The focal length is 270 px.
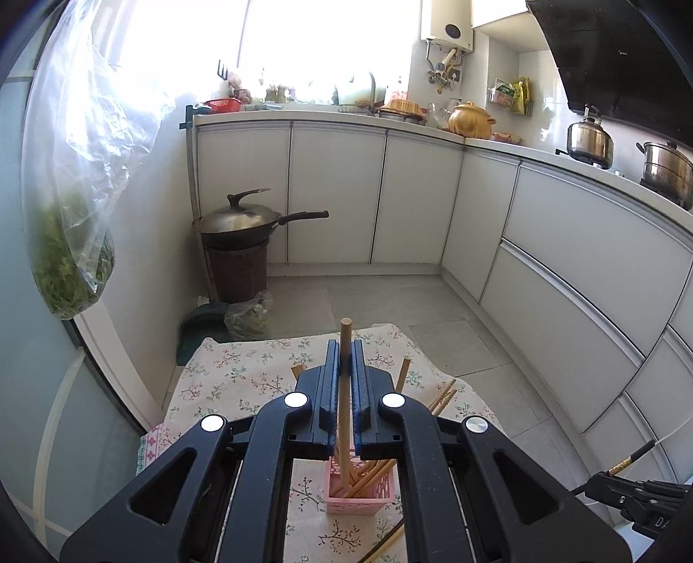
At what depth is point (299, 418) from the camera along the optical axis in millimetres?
73

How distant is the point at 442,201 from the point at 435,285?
44.6 centimetres

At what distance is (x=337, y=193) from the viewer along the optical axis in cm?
111.5

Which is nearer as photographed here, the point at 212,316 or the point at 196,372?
the point at 196,372

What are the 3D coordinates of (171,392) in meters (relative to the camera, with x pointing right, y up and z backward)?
(-0.547, -0.342, -0.651)

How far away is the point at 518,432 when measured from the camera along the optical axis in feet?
2.024

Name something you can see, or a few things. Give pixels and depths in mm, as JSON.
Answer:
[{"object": "brown stand", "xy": [238, 271], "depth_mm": 919}]

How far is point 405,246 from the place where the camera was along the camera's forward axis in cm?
132.4

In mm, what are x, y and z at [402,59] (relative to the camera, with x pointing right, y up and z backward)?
(362, 1451, -1256)

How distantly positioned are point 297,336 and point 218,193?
0.686 metres

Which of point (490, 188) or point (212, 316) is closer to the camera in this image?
point (212, 316)

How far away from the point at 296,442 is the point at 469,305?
1.316 meters

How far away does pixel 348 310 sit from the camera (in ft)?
3.723

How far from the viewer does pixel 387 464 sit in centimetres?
24.8

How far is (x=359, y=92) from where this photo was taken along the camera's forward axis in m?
1.199

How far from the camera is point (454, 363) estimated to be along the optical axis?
0.897m

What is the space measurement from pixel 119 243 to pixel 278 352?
0.456 metres
